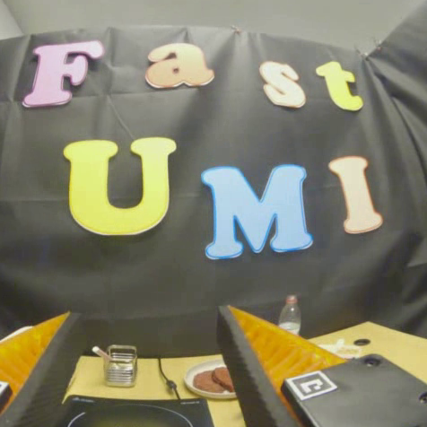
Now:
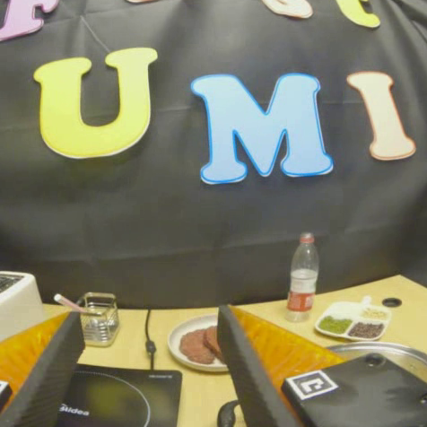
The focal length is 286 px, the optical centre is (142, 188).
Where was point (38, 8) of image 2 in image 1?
[66, 79]
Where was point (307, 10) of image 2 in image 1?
[301, 98]
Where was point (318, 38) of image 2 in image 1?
[307, 125]
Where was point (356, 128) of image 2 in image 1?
[333, 208]
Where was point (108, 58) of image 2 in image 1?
[132, 145]
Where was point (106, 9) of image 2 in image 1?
[130, 91]
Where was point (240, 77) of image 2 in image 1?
[242, 168]
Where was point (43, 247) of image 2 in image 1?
[66, 306]
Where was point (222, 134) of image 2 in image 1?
[225, 218]
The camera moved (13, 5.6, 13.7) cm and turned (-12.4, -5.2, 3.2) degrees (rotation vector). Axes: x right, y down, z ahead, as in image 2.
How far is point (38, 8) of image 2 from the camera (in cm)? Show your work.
Same point in image 1: (66, 79)
Lens distortion: too large to triangulate
Depth by eye ~ 82.3 cm
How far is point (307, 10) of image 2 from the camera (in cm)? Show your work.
Same point in image 1: (301, 98)
Lens distortion: too large to triangulate
Depth by eye ~ 69.2 cm
